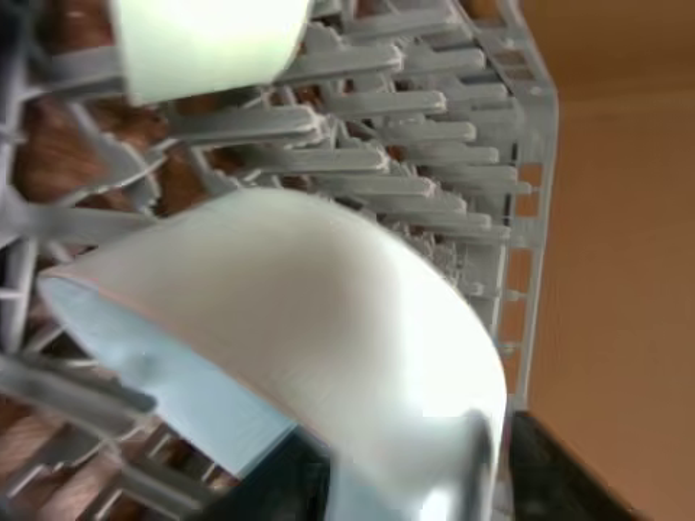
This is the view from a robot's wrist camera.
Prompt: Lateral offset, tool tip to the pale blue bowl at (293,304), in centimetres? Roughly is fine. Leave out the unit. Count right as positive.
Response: -2

